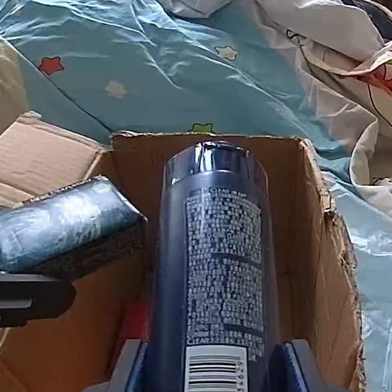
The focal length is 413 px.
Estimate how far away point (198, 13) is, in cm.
55.6
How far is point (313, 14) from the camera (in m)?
0.491
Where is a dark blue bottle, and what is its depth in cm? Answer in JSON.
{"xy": [209, 298], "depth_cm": 11.2}
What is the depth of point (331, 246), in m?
0.232
